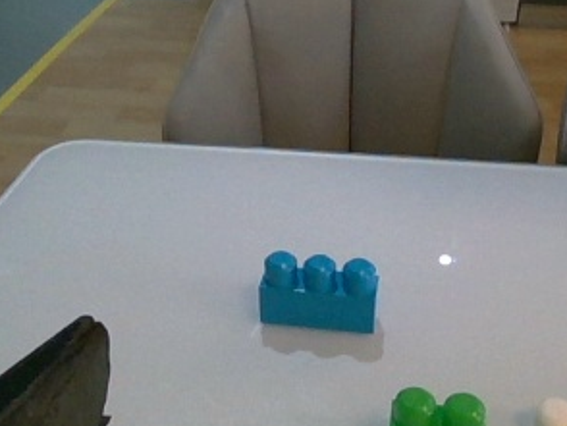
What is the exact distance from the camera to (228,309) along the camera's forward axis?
66.8 centimetres

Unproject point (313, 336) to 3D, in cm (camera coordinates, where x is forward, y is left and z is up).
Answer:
(63.5, -2.6, -10.1)

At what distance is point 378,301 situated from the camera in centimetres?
66.9

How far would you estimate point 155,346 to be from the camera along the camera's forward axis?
2.071 feet

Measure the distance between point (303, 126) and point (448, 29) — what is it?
220 millimetres

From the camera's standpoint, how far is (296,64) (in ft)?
3.167

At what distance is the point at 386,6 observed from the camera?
0.933 meters

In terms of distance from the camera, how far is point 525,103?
3.033ft

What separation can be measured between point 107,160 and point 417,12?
411 millimetres

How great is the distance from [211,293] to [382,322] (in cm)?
15.3

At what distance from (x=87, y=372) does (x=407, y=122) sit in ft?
3.004

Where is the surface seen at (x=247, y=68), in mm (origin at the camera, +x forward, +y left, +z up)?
(965, 43, 181)

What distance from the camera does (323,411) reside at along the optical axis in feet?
1.853

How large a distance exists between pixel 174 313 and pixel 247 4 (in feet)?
1.467

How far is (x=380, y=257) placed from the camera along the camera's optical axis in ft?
2.380

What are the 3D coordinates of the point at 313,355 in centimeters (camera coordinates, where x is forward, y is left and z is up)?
(61.5, -2.5, -11.3)

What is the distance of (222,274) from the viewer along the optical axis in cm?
70.8
